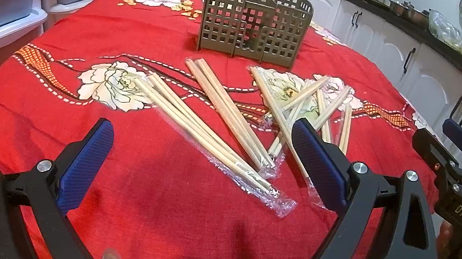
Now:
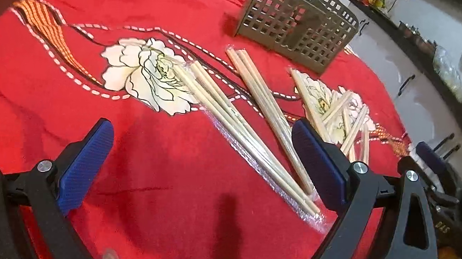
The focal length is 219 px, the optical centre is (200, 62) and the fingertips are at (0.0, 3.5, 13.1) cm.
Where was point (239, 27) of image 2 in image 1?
[199, 41]
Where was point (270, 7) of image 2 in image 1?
[222, 17]
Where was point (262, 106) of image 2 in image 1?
[213, 100]
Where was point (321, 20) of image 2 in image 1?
[273, 16]
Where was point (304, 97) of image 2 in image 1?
[262, 87]
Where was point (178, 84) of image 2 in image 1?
[137, 91]
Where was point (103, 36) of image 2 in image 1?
[80, 65]
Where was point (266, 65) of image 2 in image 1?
[225, 67]
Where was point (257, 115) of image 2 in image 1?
[208, 107]
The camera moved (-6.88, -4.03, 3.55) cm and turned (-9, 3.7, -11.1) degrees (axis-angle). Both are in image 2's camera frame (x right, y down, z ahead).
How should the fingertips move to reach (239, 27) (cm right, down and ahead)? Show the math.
In image 1: (199, 41)
Lens distortion: small
Corrected for the turn = (199, 41) rotated by (9, -3.7, 11.1) degrees = (192, 4)
Parallax in x = 192 − 239 = -47 px
Pixels from centre = 192 − 200 = -8 px
Depth = (focal length × move right − pixels from centre × move ahead) / parallax = (219 × (-6.88) − (-8) × 3.55) / (-47) = (-1506.72 − (-28.4)) / (-47) = -1478.32 / (-47) = 31.5 cm
Right of the camera = (x − centre x) × depth / focal length = (239 − 200) × 31.5 / 219 = 5.6 cm
Down from the camera = (y − centre y) × depth / focal length = (27 − 62) × 31.5 / 219 = -5.0 cm
Offset = (right, down, depth) − fingertips = (5.6, -5.0, 31.5) − (0.0, 3.5, 13.1) = (5.6, -8.5, 18.4) cm
Would the fingertips close on that exact spot? no
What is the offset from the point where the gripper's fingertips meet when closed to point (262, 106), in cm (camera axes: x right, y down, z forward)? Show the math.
In image 1: (213, 100)
Lens distortion: small
Corrected for the turn = (213, 100) rotated by (9, -3.7, 11.1) degrees = (195, 66)
Parallax in x = 195 − 262 = -67 px
Pixels from centre = 195 − 200 = -5 px
Depth = (focal length × move right − pixels from centre × move ahead) / parallax = (219 × (-6.88) − (-5) × 3.55) / (-67) = (-1506.72 − (-17.75)) / (-67) = -1488.97 / (-67) = 22.2 cm
Right of the camera ≈ 6.5 cm
Down from the camera ≈ 4.7 cm
Offset = (right, down, depth) − fingertips = (6.5, 4.7, 22.2) − (0.0, 3.5, 13.1) = (6.5, 1.2, 9.1) cm
Would the fingertips close on that exact spot? no
